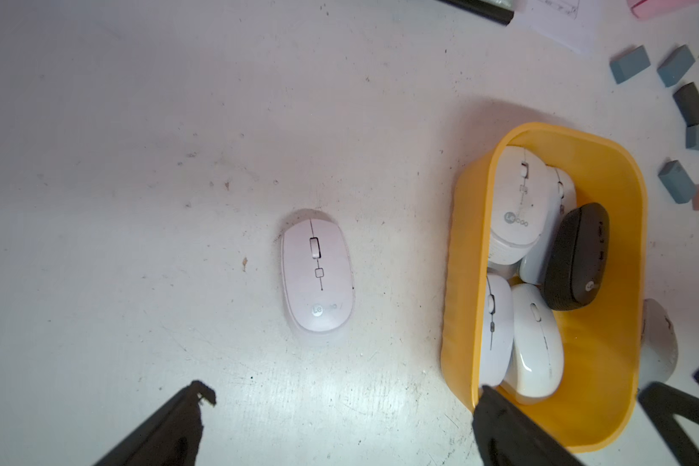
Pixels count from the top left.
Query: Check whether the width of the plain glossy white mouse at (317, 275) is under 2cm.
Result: nope
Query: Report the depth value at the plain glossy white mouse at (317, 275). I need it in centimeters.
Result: 22.5cm
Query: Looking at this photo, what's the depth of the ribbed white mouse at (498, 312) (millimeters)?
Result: 254mm
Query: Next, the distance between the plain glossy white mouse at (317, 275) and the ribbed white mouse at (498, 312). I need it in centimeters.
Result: 16.5cm
